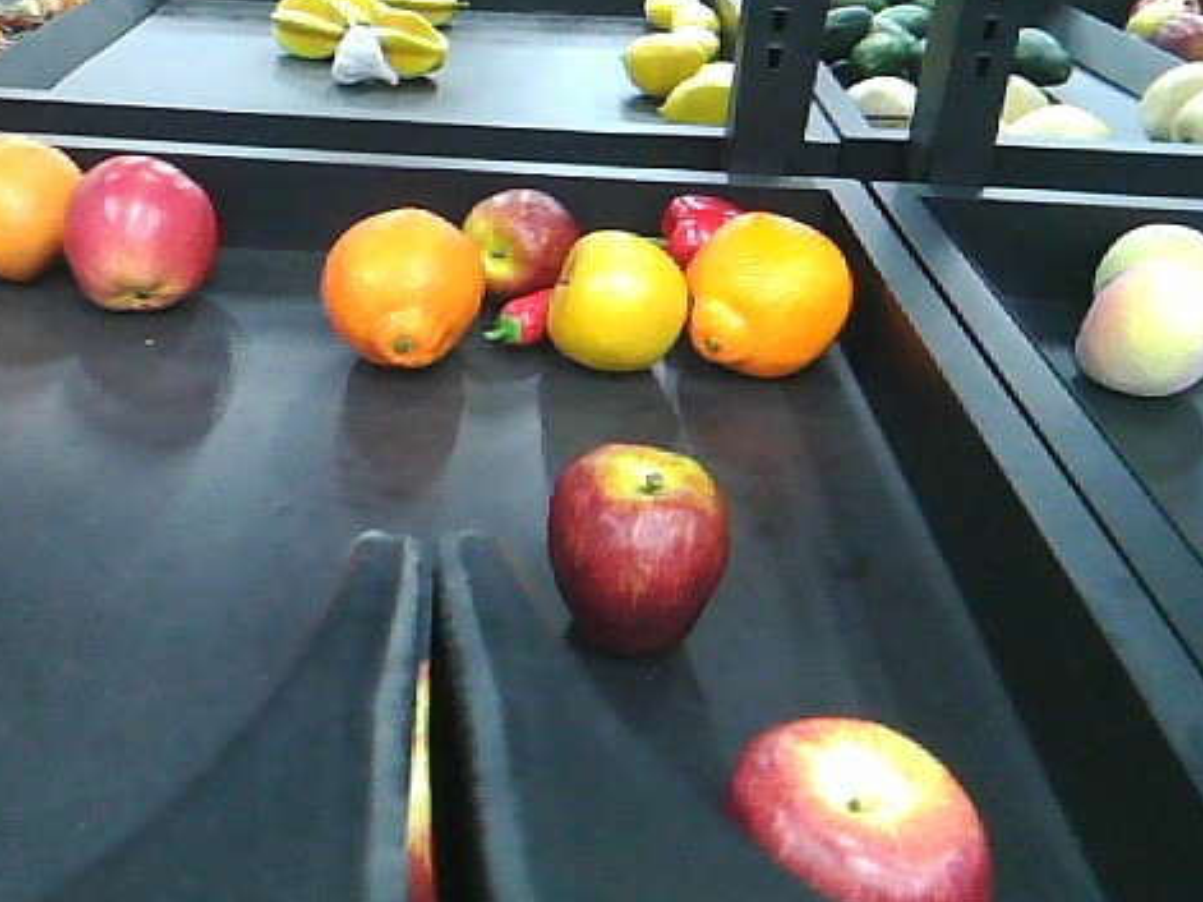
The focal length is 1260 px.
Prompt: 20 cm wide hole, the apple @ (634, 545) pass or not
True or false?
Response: true

